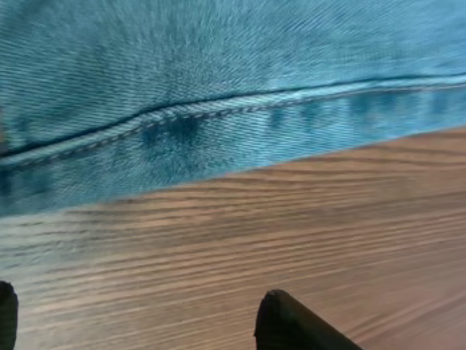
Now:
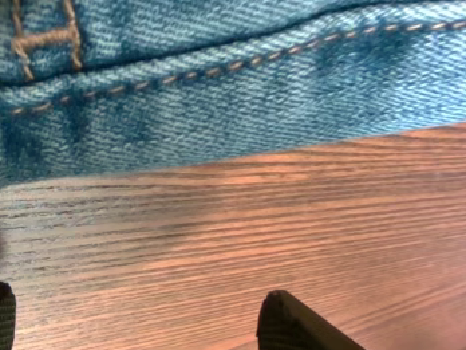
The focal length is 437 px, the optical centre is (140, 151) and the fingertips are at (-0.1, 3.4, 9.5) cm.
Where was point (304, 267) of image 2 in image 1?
[236, 297]
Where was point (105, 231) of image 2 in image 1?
[52, 269]
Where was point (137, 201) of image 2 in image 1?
[75, 244]
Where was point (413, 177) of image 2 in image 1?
[306, 213]
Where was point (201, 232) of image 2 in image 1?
[133, 267]
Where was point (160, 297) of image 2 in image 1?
[110, 327]
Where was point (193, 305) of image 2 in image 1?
[142, 335]
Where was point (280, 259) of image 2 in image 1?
[211, 290]
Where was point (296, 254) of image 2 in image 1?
[224, 285]
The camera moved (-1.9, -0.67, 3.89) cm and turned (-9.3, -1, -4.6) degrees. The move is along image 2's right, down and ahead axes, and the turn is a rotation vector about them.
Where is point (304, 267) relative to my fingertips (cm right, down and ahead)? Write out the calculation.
Same point in image 1: (236, 297)
Lens distortion: small
Corrected for the turn = (236, 297) rotated by (9.3, 1, 4.6) degrees = (231, 229)
Disparity in x = 231 - 304 = -73 px
Pixels from centre = 231 - 140 = 91 px
Depth = (focal length * move right - pixels from centre * move ahead) / disparity = (437 * (-1.9) - 91 * 3.89) / (-73) = (-830.3 - 353.99) / (-73) = -1184.29 / (-73) = 16.2 cm
Right of the camera = (x - centre x) * depth / focal length = (304 - 140) * 16.2 / 437 = 6.1 cm
Down from the camera = (y - centre y) * depth / focal length = (267 - 151) * 16.2 / 437 = 4.3 cm
From the fingertips = (right, down, depth) - fingertips = (6.1, 4.3, 16.2) - (-0.1, 3.4, 9.5) = (6.2, 0.9, 6.7) cm
Between the fingers? no
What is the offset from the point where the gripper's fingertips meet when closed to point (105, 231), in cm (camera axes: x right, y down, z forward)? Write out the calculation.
Same point in image 1: (52, 269)
Lens distortion: small
Corrected for the turn = (52, 269) rotated by (9.3, 1, 4.6) degrees = (56, 188)
Disparity in x = 56 - 105 = -49 px
Pixels from centre = 56 - 140 = -84 px
Depth = (focal length * move right - pixels from centre * move ahead) / disparity = (437 * (-1.9) - (-84) * 3.89) / (-49) = (-830.3 - (-326.76)) / (-49) = -503.54 / (-49) = 10.3 cm
Right of the camera = (x - centre x) * depth / focal length = (105 - 140) * 10.3 / 437 = -0.8 cm
Down from the camera = (y - centre y) * depth / focal length = (231 - 151) * 10.3 / 437 = 1.9 cm
From the fingertips = (right, down, depth) - fingertips = (-0.8, 1.9, 10.3) - (-0.1, 3.4, 9.5) = (-0.7, -1.5, 0.8) cm
Between the fingers? maybe
